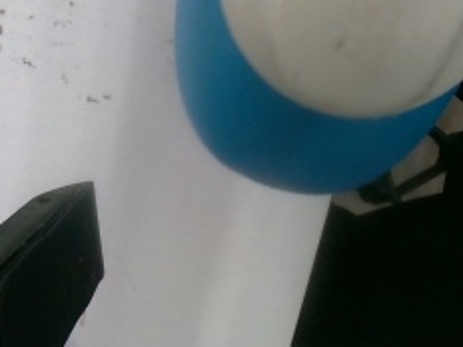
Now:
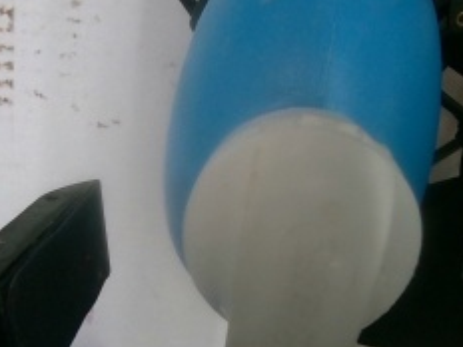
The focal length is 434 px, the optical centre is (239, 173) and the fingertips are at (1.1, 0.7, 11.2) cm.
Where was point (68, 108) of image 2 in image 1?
[58, 79]
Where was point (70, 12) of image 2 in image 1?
out of view
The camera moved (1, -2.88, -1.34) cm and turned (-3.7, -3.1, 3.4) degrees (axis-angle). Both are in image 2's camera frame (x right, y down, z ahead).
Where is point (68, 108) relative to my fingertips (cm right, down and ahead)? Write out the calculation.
Match in image 1: (58, 79)
Lens distortion: small
With the camera's turn undone = (58, 79) rotated by (3.7, 3.1, -3.4) degrees = (76, 62)
Parallax in y = 62 - 108 = -46 px
Pixels from centre = 62 - 173 = -111 px
Depth = (focal length · move down - pixels from centre · move ahead) / parallax = (434 · (-2.88) - (-111) · (-1.34)) / (-46) = (-1249.92 - 148.74) / (-46) = -1398.66 / (-46) = 30.4 cm
Right of the camera = (x - centre x) · depth / focal length = (68 - 239) · 30.4 / 434 = -12.0 cm
Down from the camera = (y - centre y) · depth / focal length = (108 - 173) · 30.4 / 434 = -4.6 cm
From the fingertips = (right, down, depth) - fingertips = (-12.0, -4.6, 30.4) - (1.1, 0.7, 11.2) = (-13.1, -5.3, 19.2) cm
Between the fingers? no
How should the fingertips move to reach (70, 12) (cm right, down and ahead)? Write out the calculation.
Match in image 1: out of view, so can't triangulate
Depth ≈ 28.9 cm
Right of the camera = (x - centre x) · depth / focal length = (70 - 239) · 28.9 / 434 = -11.3 cm
Down from the camera = (y - centre y) · depth / focal length = (12 - 173) · 28.9 / 434 = -10.7 cm
From the fingertips = (right, down, depth) - fingertips = (-11.3, -10.7, 28.9) - (1.1, 0.7, 11.2) = (-12.4, -11.4, 17.7) cm
Between the fingers? no
